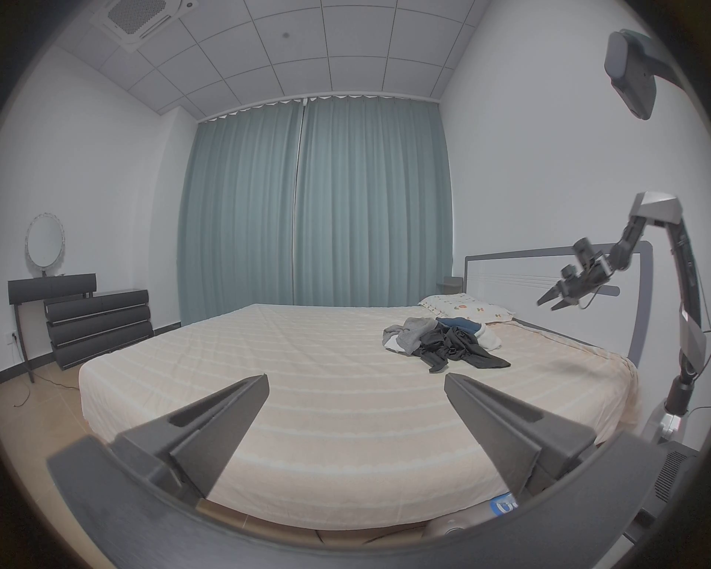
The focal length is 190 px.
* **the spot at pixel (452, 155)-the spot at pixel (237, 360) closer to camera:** the spot at pixel (237, 360)
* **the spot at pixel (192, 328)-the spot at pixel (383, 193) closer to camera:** the spot at pixel (192, 328)
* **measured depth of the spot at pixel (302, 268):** 195 centimeters
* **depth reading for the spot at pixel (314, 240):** 193 centimeters
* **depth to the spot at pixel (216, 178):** 185 centimeters
